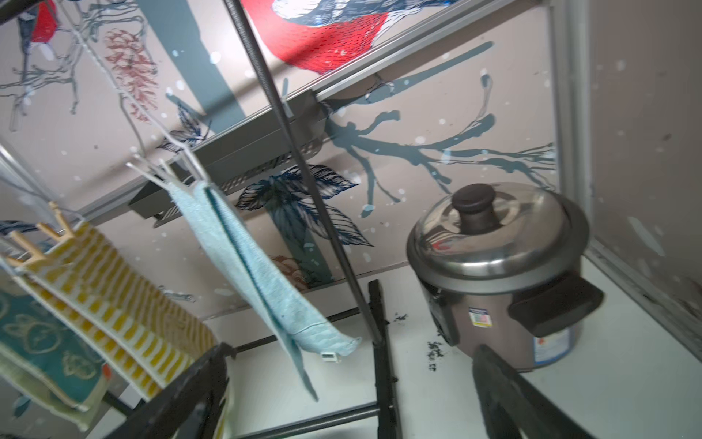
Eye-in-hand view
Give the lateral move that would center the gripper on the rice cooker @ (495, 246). 15.9 cm to the right
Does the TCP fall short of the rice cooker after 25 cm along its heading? No
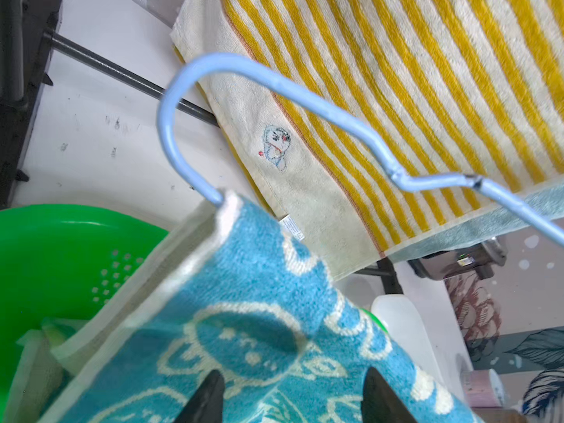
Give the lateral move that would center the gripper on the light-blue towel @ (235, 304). 2.0 cm to the left
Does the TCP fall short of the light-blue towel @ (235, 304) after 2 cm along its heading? No
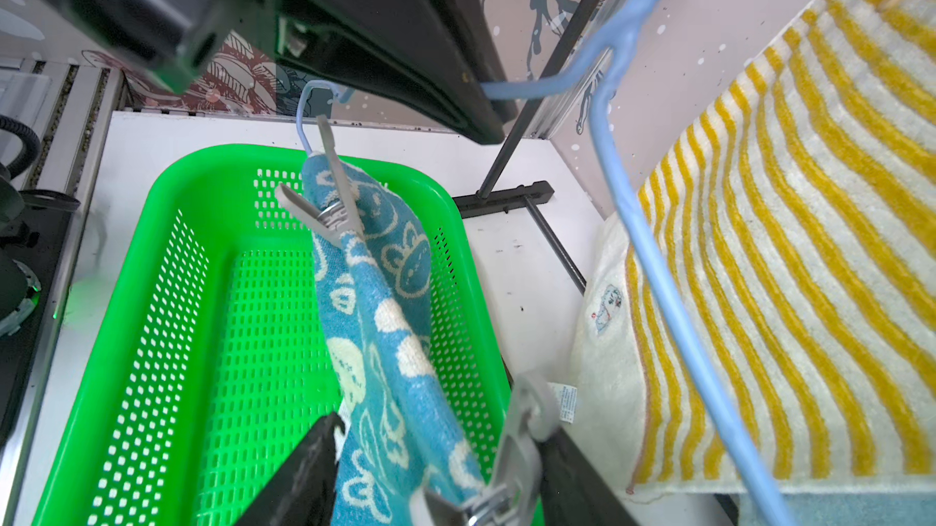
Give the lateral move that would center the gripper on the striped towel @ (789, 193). 21.3 cm to the right
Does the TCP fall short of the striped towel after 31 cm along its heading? No
